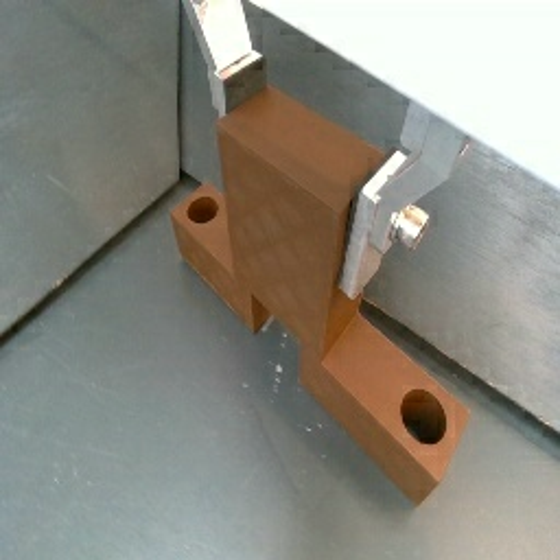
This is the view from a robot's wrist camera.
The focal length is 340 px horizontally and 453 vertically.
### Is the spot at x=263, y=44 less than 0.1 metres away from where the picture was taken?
no

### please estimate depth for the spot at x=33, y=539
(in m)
0.151 metres

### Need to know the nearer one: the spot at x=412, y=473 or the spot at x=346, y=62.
the spot at x=412, y=473

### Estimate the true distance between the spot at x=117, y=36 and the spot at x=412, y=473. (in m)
0.282 metres

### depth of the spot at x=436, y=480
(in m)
0.146 metres

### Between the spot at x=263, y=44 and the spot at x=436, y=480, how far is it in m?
0.227 metres

